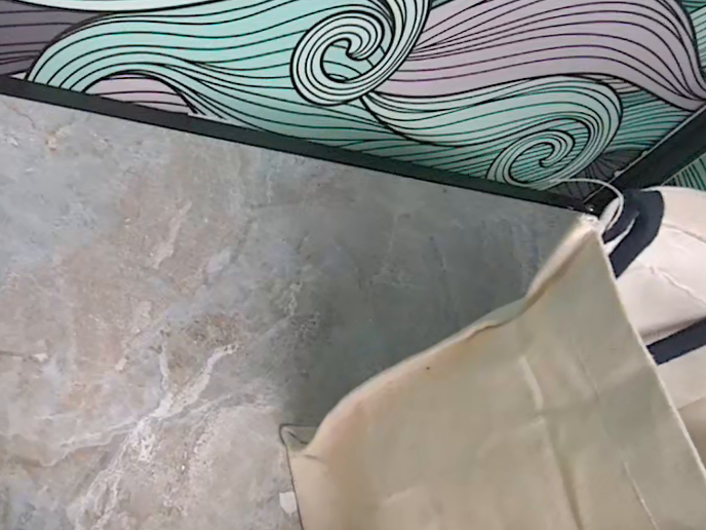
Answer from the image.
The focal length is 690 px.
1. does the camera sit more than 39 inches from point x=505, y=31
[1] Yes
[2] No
2
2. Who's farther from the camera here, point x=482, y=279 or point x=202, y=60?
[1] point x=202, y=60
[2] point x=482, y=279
2
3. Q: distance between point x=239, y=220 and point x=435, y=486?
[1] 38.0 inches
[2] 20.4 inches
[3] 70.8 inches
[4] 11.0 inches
4
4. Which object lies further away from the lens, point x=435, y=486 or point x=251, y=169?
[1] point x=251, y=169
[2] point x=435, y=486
1
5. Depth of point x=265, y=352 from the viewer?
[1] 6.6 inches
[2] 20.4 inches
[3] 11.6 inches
2
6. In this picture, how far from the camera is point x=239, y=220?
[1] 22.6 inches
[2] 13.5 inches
1
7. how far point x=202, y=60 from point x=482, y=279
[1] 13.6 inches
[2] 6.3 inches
1
